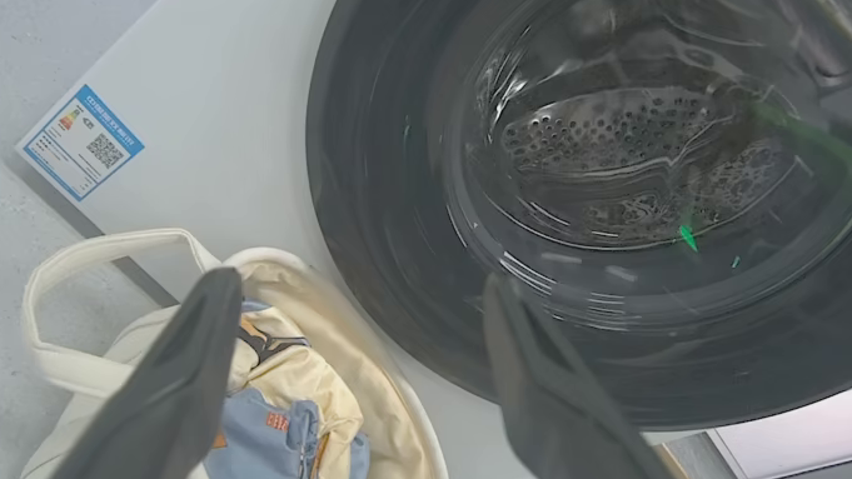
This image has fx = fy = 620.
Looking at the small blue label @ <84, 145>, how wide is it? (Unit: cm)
6.7 centimeters.
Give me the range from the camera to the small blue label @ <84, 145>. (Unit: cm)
54.7 centimeters.
